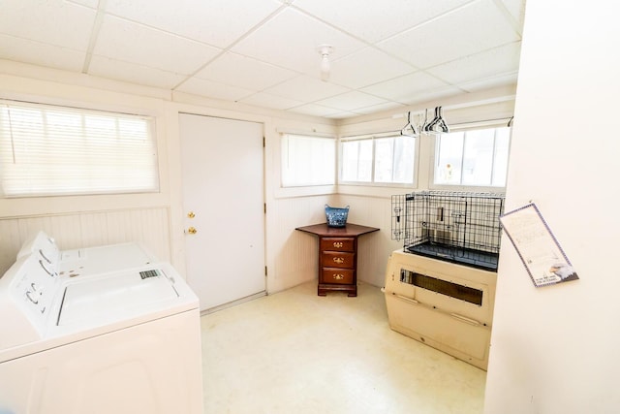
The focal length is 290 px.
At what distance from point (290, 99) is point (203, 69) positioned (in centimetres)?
97

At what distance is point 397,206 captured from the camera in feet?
11.0

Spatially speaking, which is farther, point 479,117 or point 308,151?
point 308,151

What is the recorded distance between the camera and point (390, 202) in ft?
11.2

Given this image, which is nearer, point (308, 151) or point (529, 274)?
point (529, 274)

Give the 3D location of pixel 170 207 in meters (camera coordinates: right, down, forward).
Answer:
(-1.30, 0.01, 2.65)

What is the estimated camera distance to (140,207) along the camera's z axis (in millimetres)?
2492

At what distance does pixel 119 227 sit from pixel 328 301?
2.24 metres

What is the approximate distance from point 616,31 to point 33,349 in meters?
1.93

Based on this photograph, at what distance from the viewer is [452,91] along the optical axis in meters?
2.60

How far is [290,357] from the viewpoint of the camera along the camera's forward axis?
2.33 m

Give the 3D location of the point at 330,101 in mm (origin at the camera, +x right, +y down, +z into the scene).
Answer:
(210, -1063, 2877)

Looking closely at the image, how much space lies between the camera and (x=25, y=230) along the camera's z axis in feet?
6.59

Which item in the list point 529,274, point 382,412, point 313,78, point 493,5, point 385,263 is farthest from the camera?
point 385,263

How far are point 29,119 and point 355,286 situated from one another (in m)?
3.27

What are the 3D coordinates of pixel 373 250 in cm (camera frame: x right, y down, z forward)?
(82, 56, 370)

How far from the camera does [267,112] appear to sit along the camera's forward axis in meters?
3.25

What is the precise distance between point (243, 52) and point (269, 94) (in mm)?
924

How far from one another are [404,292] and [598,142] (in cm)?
212

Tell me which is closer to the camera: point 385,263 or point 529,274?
point 529,274

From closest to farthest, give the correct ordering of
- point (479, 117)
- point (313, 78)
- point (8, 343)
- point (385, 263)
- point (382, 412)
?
point (8, 343) → point (382, 412) → point (313, 78) → point (479, 117) → point (385, 263)

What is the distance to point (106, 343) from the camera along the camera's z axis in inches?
47.4

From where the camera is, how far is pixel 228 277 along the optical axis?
314cm
